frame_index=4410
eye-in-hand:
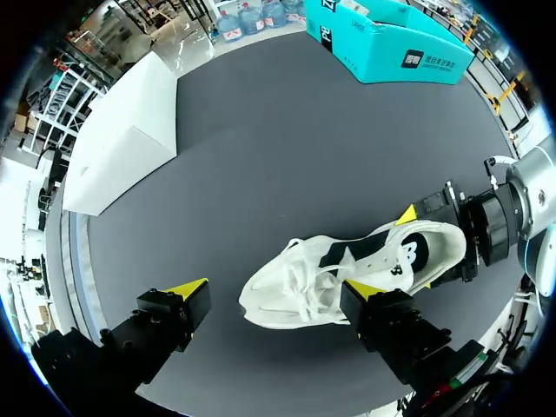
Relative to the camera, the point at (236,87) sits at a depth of 0.327 m.
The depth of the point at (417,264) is 0.190 m.
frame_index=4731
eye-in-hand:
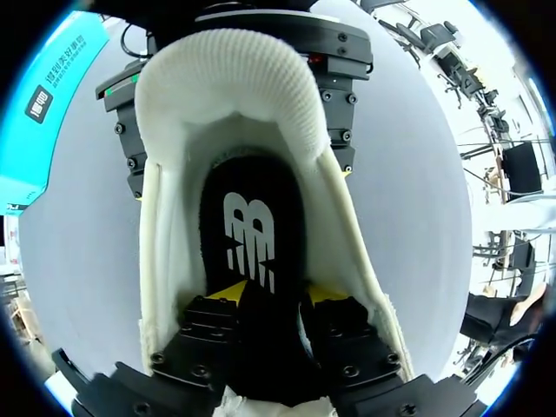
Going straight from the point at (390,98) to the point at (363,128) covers 0.090 m.
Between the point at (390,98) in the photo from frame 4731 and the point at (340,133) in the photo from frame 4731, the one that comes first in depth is the point at (340,133) in the photo from frame 4731.
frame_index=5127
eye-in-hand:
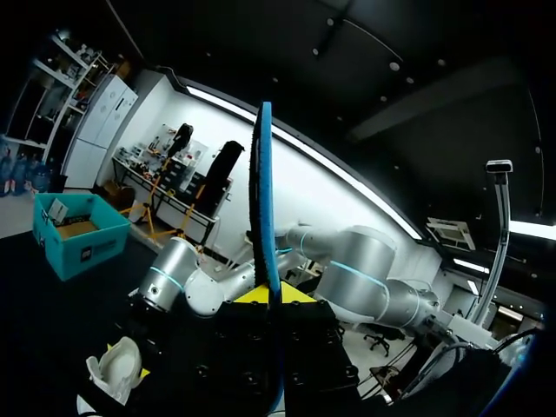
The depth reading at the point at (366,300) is 0.272 m.
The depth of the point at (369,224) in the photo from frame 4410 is 0.247 m.
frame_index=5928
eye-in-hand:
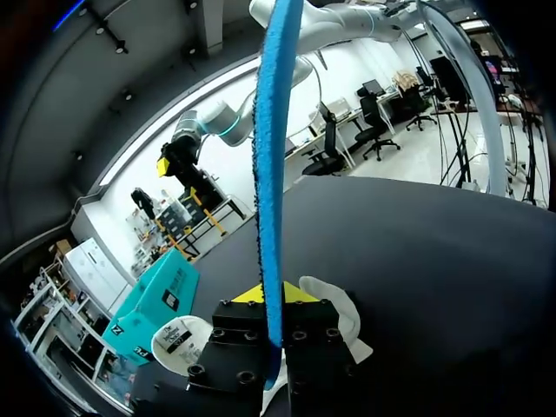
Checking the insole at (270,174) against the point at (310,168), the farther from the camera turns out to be the point at (310,168).
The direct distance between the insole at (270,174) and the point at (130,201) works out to 3.903 m.
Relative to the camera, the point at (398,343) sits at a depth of 0.132 m.
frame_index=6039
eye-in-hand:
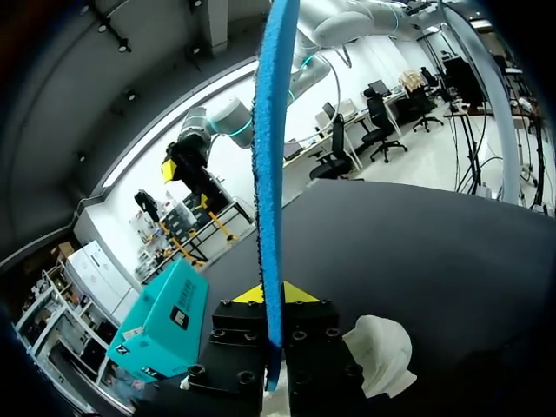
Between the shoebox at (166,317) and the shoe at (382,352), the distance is 0.452 m.
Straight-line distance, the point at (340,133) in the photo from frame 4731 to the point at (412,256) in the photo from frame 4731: 0.163 m.
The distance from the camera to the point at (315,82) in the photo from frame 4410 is 0.298 m.
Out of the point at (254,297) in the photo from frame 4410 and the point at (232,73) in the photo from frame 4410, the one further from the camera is the point at (232,73) in the photo from frame 4410.
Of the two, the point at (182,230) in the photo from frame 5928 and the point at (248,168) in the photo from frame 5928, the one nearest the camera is the point at (182,230) in the photo from frame 5928.
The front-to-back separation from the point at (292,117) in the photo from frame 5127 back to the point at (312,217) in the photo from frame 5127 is 0.503 m.
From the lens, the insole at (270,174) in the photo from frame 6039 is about 0.052 m away.
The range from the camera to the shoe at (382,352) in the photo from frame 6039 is 0.086 m.
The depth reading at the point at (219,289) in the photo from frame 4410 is 0.271 m.
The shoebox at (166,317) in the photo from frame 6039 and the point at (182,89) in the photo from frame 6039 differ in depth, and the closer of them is the shoebox at (166,317) in the photo from frame 6039.
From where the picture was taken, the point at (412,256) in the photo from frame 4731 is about 0.157 m away.
